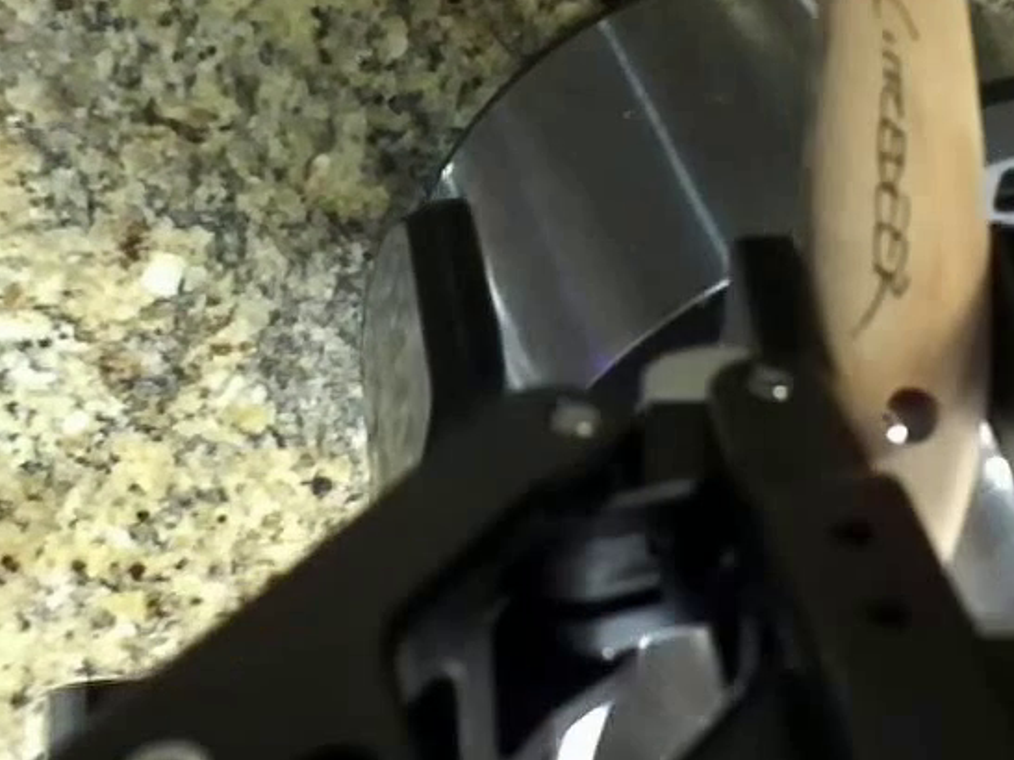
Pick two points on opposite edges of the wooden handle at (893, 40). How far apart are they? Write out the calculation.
Physical span ≈ 1.8 cm
Endpoints: (823, 43), (969, 38)
Apparent span = √((969 − 823)² + (43 − 38)²) = 146 px
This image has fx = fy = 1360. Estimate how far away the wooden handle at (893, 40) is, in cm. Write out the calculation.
Depth = focal length × physical span ÷ apparent span = 1360 × 1.8 ÷ 146 = 16.8 cm
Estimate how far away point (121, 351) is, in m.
0.448
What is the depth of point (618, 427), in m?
0.120
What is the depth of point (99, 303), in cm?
43.8
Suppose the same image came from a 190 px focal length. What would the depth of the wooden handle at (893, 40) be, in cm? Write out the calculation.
Depth = focal length × physical span ÷ apparent span = 190 × 1.8 ÷ 146 = 2.3 cm
